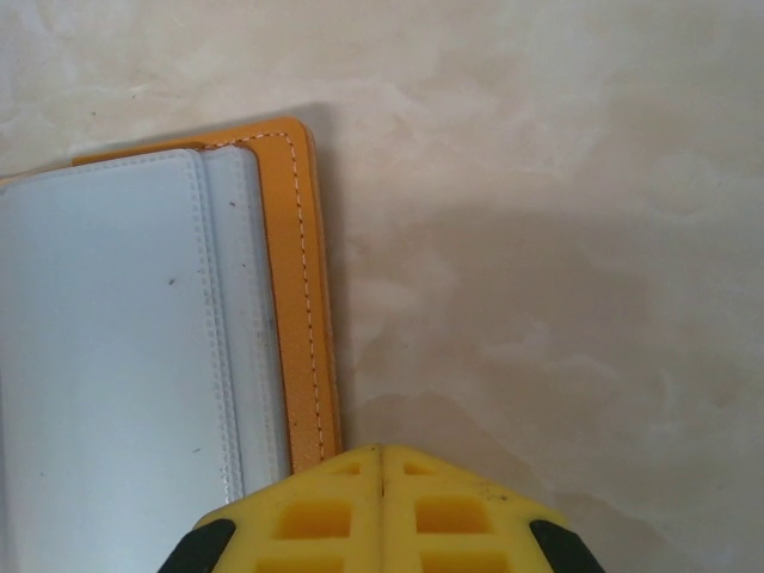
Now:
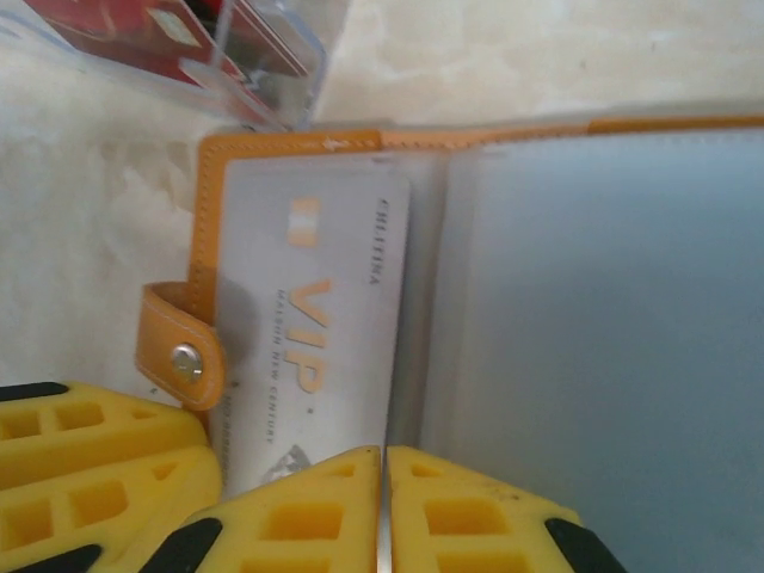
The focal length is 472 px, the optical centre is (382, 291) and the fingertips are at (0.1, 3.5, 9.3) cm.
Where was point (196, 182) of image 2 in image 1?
out of view
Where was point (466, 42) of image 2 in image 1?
[15, 102]
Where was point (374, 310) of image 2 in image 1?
out of view
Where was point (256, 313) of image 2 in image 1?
out of view
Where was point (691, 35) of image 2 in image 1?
[153, 87]
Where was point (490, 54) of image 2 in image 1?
[33, 110]
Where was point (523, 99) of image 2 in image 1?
[59, 144]
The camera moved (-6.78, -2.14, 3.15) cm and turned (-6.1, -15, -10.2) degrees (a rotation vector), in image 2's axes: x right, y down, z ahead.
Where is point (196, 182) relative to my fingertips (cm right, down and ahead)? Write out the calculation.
Match in image 1: out of view, so can't triangulate
Depth by eye: about 13.2 cm
Right of the camera = (x - centre x) * depth / focal length = (196 - 382) * 13.2 / 472 = -5.2 cm
Down from the camera = (y - centre y) * depth / focal length = (182 - 291) * 13.2 / 472 = -3.0 cm
Offset = (right, down, depth) - fingertips = (-5.2, -3.0, 13.2) - (0.1, 3.5, 9.3) = (-5.3, -6.5, 3.9) cm
Would closing now pinch that exact spot? no
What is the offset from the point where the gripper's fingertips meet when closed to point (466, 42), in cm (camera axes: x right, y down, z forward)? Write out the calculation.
Match in image 1: (15, 102)
Lens distortion: small
Without the rotation = (15, 102) rotated by (6.1, 15, 10.2) degrees = (207, 25)
Shift in x = 207 - 466 = -259 px
Pixels from centre = 207 - 382 = -175 px
Depth = (focal length * move right - pixels from centre * move ahead) / shift = (472 * (-6.78) - (-175) * 3.15) / (-259) = (-3200.16 - (-551.25)) / (-259) = -2648.91 / (-259) = 10.2 cm
Right of the camera = (x - centre x) * depth / focal length = (466 - 382) * 10.2 / 472 = 1.8 cm
Down from the camera = (y - centre y) * depth / focal length = (42 - 291) * 10.2 / 472 = -5.4 cm
Offset = (right, down, depth) - fingertips = (1.8, -5.4, 10.2) - (0.1, 3.5, 9.3) = (1.7, -8.9, 0.9) cm
Would closing now pinch that exact spot? no
